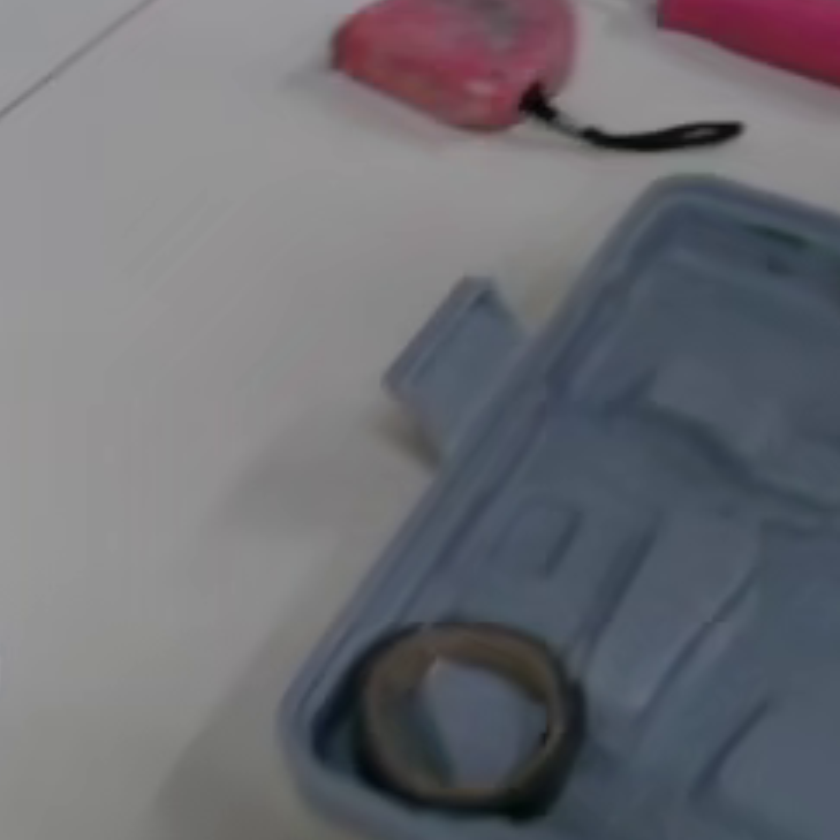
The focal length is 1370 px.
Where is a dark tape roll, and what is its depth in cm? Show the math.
Location: (399, 661)
Edge pixels: (354, 720), (582, 720)
Size in pixels = 582 - 354 = 228 px
Actual size: about 4.1 cm
Depth = focal length * actual size / size in pixels = 1370 * 4.1 / 228 = 24.6 cm
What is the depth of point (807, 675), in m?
0.263
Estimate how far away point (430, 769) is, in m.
0.244
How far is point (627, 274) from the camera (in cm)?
32.5
